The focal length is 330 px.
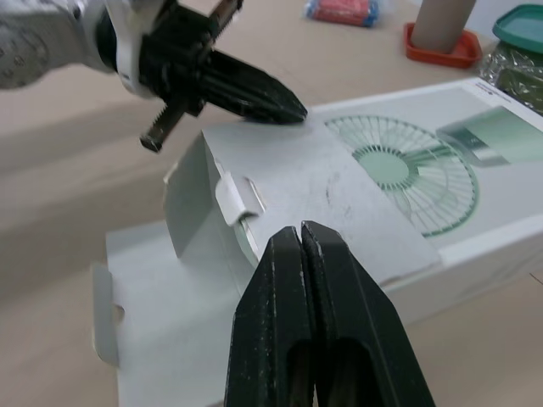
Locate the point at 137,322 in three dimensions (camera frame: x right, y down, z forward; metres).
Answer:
(-0.089, 0.076, 0.218)

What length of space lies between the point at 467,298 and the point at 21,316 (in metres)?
0.299

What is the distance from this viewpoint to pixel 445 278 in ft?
0.550

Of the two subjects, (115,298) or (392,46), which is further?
(392,46)

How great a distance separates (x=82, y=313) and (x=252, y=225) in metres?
0.140

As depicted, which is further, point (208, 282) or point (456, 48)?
point (456, 48)

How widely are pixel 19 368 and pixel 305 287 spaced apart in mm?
219

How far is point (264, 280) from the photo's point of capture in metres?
0.071

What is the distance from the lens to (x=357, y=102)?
25.1cm

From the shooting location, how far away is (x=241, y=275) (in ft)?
0.798

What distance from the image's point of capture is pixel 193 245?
258 millimetres

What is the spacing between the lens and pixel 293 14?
1.900 feet

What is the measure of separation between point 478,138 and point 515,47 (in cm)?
25.0

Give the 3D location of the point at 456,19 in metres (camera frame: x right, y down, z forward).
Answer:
(0.251, -0.256, 0.453)

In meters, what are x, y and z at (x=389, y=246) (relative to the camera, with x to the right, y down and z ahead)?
(0.057, 0.020, 0.163)

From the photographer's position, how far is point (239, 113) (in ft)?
0.735

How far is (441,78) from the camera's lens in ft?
1.477

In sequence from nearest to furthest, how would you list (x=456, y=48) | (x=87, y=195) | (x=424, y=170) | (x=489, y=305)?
(x=424, y=170)
(x=489, y=305)
(x=87, y=195)
(x=456, y=48)

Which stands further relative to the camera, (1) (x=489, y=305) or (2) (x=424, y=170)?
(1) (x=489, y=305)

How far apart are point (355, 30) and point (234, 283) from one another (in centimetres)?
49.2

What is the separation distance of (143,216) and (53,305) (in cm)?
8.8

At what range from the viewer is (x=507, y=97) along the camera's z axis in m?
0.262

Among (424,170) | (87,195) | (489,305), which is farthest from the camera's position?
(87,195)
